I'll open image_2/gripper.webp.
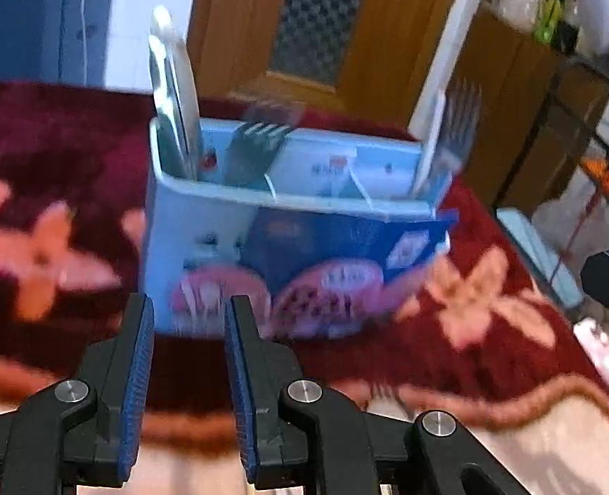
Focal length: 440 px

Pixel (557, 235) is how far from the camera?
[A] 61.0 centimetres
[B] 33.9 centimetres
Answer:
[A]
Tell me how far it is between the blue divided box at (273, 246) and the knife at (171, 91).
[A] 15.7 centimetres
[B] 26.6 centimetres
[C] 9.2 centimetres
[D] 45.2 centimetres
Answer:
[C]
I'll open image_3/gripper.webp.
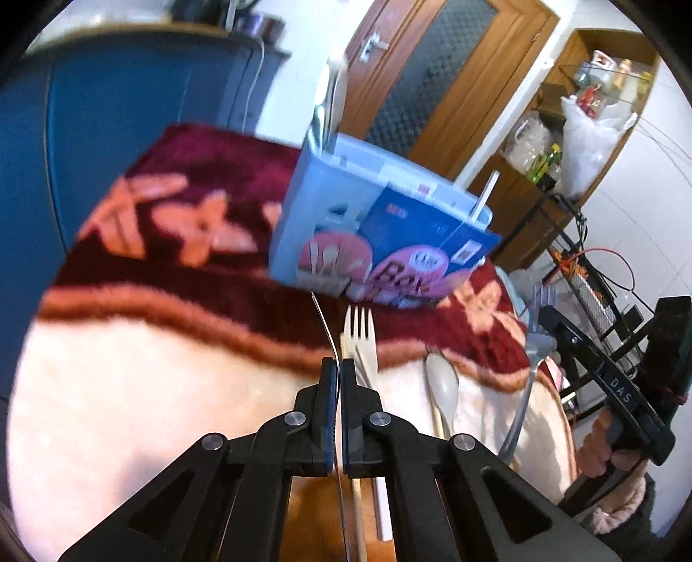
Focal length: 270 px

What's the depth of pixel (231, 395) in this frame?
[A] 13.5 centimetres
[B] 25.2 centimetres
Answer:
[A]
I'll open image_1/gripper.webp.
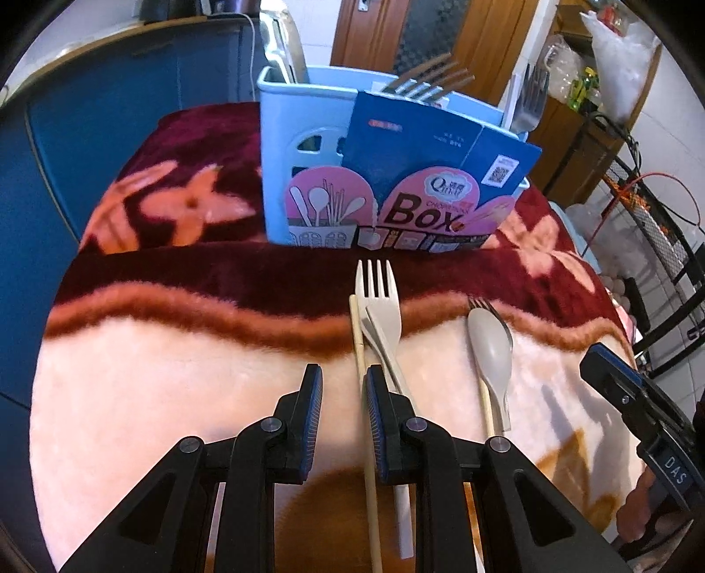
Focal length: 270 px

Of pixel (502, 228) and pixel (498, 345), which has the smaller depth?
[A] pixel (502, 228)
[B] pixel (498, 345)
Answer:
[B]
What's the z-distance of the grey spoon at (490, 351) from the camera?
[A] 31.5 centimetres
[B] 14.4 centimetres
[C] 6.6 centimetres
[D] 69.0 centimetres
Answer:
[B]
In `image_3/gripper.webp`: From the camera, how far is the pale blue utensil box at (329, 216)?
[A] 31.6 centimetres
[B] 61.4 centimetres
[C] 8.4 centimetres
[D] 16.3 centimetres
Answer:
[D]
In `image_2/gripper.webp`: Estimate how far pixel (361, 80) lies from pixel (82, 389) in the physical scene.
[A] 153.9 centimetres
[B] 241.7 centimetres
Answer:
[A]
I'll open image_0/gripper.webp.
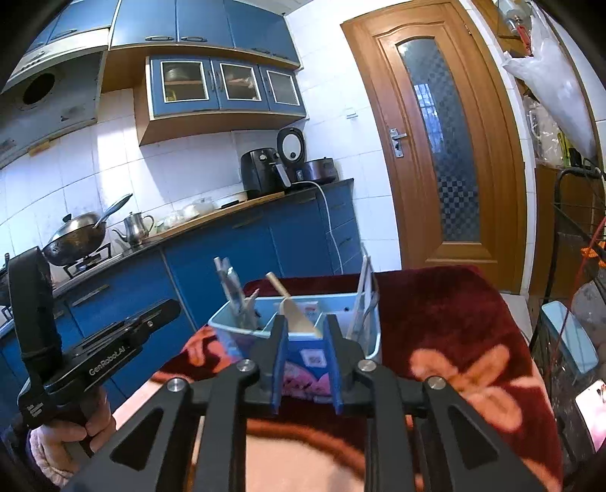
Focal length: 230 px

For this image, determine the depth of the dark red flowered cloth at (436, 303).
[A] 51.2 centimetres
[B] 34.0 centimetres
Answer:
[B]
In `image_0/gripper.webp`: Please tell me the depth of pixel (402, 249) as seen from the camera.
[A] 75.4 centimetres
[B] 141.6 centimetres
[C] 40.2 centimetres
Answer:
[B]
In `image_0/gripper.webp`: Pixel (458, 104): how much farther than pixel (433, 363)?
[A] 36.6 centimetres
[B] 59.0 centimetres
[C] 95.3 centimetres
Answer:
[B]
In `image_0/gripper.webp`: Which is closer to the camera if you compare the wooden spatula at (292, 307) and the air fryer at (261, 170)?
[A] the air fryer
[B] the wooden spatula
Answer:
[B]
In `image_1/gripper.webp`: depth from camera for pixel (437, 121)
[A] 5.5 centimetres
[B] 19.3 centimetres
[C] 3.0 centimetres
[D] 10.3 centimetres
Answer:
[D]
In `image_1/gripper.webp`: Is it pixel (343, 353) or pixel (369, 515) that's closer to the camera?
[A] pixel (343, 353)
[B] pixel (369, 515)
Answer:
[B]
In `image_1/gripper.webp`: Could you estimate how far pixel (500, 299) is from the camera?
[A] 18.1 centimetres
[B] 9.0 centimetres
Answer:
[A]
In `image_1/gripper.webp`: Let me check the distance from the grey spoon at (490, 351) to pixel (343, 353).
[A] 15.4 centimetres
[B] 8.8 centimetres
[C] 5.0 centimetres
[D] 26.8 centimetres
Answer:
[B]
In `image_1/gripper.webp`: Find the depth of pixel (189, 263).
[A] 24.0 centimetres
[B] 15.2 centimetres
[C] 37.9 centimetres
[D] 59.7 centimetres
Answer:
[B]
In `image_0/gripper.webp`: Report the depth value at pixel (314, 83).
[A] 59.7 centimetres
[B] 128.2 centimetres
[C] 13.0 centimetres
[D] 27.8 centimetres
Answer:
[B]
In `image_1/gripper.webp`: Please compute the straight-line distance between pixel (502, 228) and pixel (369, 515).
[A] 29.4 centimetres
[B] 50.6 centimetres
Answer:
[A]
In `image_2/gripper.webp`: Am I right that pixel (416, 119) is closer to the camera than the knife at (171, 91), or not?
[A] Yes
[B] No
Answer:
[B]
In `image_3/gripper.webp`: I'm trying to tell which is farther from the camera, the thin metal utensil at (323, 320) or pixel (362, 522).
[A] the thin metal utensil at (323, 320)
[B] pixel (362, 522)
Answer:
[A]
